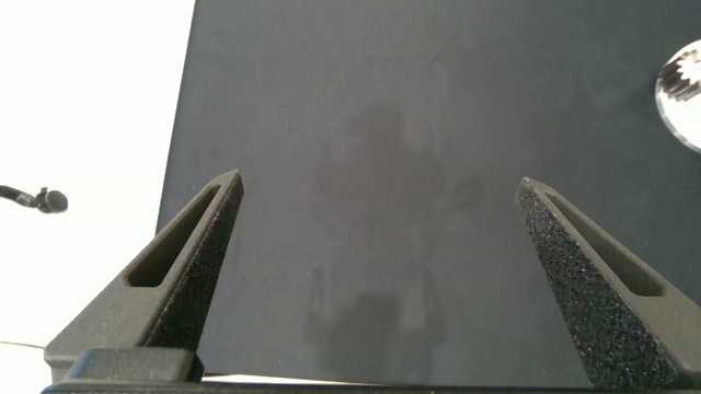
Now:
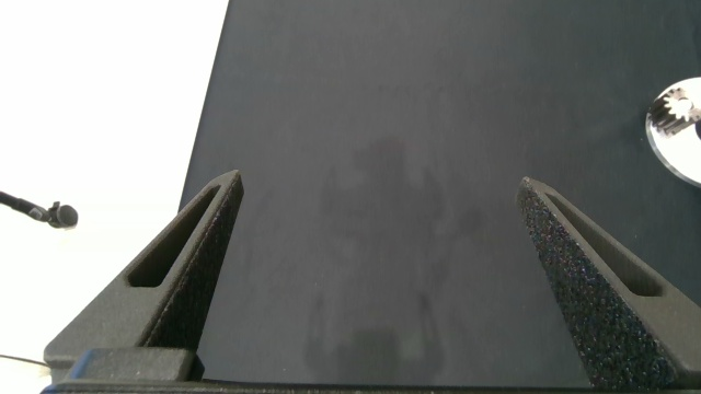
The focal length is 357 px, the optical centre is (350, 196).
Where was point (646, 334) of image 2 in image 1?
on the gripper
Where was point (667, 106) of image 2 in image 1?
[680, 71]
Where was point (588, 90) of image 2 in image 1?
[594, 54]
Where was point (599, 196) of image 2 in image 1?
[604, 170]
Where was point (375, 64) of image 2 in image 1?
[364, 32]
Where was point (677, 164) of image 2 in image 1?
[686, 133]
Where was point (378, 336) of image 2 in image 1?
[375, 322]
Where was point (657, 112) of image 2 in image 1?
[669, 77]
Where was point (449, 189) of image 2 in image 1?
[446, 167]
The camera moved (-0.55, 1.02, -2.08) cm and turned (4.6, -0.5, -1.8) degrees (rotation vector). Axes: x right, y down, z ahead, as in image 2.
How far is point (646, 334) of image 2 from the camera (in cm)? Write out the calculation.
Same point in image 1: it moves with the camera, so can't triangulate
Depth by eye ≈ 6.9 cm
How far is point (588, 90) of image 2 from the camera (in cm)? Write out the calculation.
Same point in image 1: (594, 54)
Lens distortion: small
Without the rotation = (594, 54) rotated by (-4.6, 0.5, 1.8) degrees = (596, 93)
Shift in x = 596 − 588 = 8 px, too small to triangulate
Depth by eye ≈ 42.0 cm
